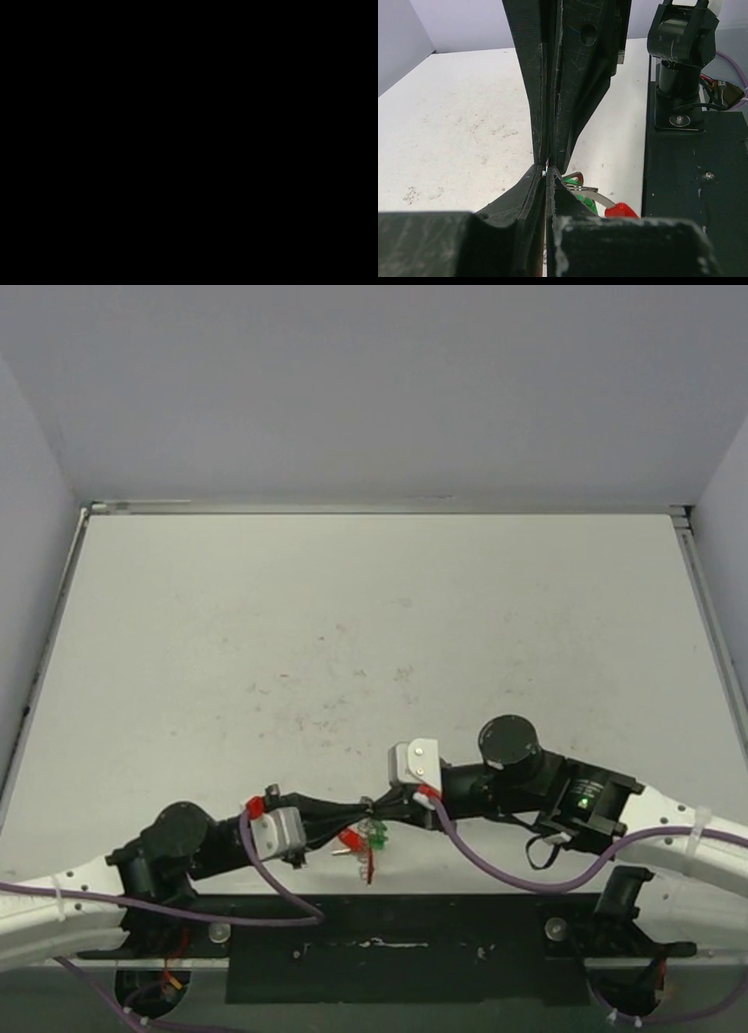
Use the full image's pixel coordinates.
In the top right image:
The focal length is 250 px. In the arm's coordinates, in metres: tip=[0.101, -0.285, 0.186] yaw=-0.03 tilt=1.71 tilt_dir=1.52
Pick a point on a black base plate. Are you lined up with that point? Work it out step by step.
Black base plate: at (703, 191)
Spot straight below the gripper: (545, 169)
Error right in the picture ≈ 0.159 m
Error up in the picture ≈ 0.088 m, after correcting for the viewing angle (in raw pixels, the point is below the landing spot)
Picture right, in the arm's axes = (cos(yaw), sin(yaw)) = (cos(-0.03), sin(-0.03)) = (1.000, -0.030)
Picture up, in the arm's axes = (-sin(yaw), cos(yaw)) = (0.030, 1.000)
Move = error right · picture right + error up · picture up = 0.159 · (1.000, -0.030) + 0.088 · (0.030, 1.000) = (0.162, 0.083) m
Target = tip + move = (0.101, -0.285) + (0.162, 0.083) = (0.263, -0.202) m
Distance to move = √(0.162² + 0.083²) = 0.182 m
Lined up (within 0.02 m)? 0.182 ≥ 0.02, so no
